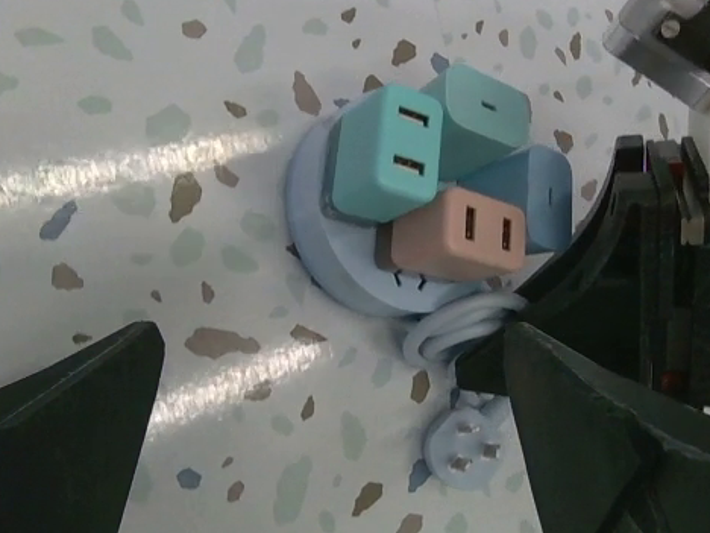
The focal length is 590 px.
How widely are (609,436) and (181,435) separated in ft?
0.584

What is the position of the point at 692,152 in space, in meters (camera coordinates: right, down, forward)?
(0.117, -0.039, 0.200)

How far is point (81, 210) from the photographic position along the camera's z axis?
0.689 ft

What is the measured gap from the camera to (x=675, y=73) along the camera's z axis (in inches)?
7.13

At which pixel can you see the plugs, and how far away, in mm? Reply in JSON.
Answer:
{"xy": [399, 158], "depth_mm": 200}

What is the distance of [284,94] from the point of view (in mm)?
258

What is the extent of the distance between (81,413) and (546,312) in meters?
0.177

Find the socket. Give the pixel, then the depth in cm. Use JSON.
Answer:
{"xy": [311, 193], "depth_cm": 23.8}

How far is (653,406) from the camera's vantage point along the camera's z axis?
0.300 ft

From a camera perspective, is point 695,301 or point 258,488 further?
point 258,488

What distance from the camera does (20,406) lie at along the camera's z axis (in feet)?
0.304

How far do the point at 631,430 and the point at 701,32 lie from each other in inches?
5.71

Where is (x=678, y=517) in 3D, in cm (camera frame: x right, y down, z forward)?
(3.8, 3.0, 7.1)

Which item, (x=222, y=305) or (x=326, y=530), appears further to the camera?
(x=326, y=530)

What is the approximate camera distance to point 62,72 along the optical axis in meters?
0.207

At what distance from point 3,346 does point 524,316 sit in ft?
0.625

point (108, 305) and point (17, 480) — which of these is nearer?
point (17, 480)

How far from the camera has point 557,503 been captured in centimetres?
11.2

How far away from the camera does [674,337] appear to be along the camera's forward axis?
0.690ft
